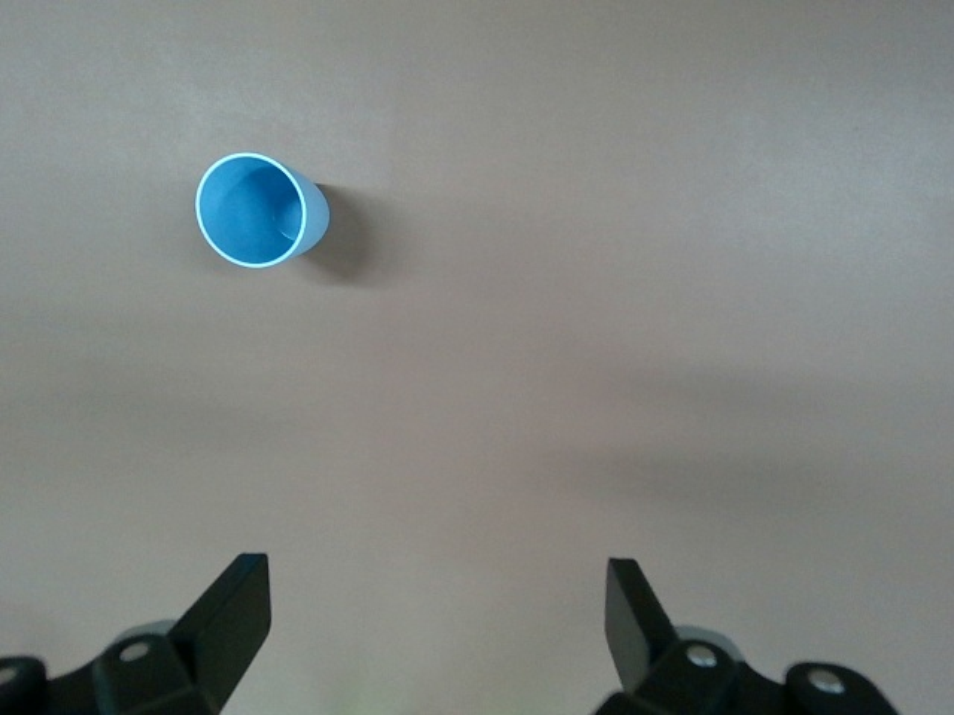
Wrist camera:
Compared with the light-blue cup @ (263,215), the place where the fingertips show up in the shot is lower.
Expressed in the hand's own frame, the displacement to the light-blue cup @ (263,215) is 0.17 m left, 0.14 m up and 0.34 m forward.
